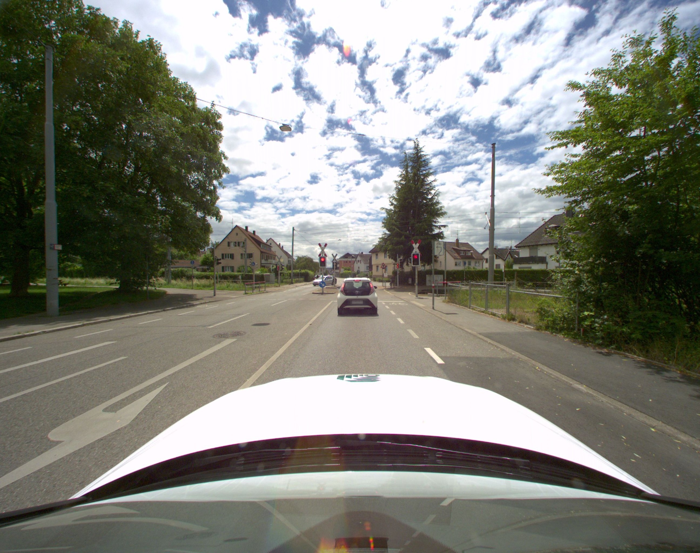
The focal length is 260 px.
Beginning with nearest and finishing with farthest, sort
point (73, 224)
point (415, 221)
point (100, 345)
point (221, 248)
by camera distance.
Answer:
point (100, 345)
point (73, 224)
point (415, 221)
point (221, 248)

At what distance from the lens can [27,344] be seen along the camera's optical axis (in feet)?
21.2

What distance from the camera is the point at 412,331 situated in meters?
7.12

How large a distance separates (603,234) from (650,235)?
100cm

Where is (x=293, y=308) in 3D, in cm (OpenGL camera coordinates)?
(-292, -158, -1251)

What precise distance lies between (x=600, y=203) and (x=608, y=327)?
2.37m

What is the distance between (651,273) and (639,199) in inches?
77.5

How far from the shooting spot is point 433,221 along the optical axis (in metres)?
32.5

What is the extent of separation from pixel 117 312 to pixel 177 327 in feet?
17.7

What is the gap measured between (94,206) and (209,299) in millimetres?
7854

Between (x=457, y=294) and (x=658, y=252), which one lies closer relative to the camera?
(x=658, y=252)

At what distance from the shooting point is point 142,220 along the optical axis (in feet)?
40.2

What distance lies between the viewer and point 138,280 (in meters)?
18.4

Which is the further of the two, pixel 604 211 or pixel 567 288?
pixel 567 288

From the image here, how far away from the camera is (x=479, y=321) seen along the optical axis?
27.7ft

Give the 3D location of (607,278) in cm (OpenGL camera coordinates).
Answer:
(537, -8, -557)

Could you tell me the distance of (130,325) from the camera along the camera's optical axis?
8887 mm

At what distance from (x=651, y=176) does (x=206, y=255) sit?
67.0 meters

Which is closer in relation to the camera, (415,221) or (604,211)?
(604,211)

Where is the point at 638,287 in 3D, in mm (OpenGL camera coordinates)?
(5725, -247, -5286)

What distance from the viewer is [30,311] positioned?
10.9 metres

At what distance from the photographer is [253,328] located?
7945mm

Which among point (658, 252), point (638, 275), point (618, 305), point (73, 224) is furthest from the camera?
point (73, 224)
